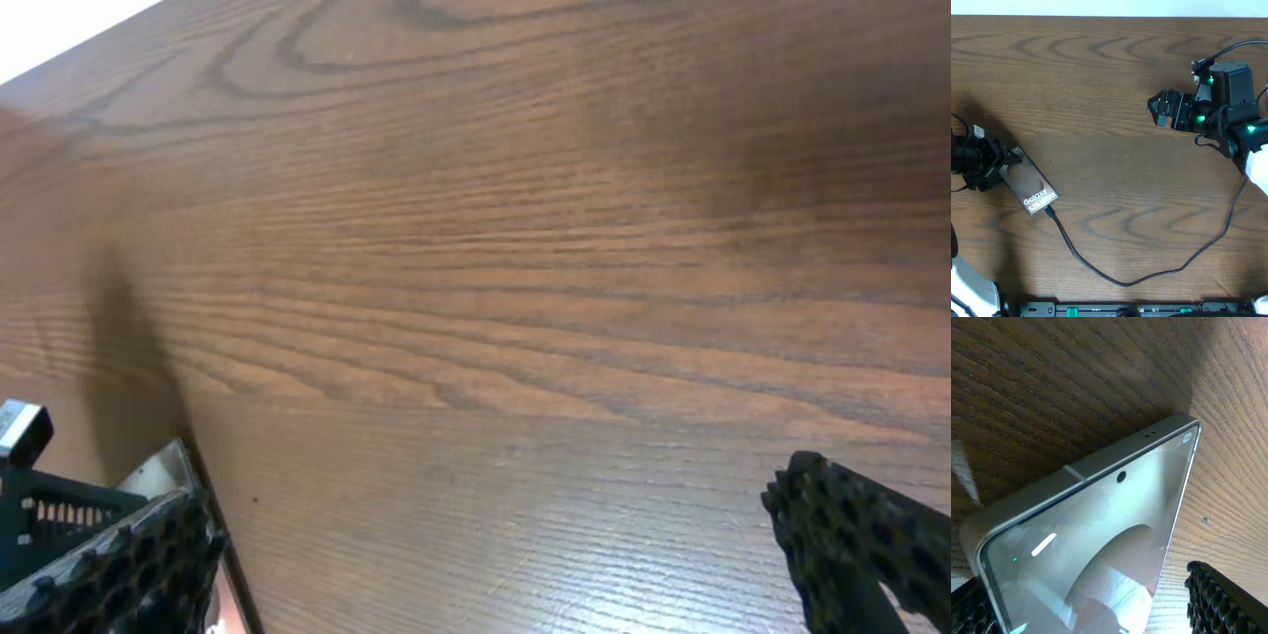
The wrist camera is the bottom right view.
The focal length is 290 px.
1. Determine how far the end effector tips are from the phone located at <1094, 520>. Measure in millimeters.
From the end effector fingertips to the phone located at <1094, 520> it is 22 millimeters.
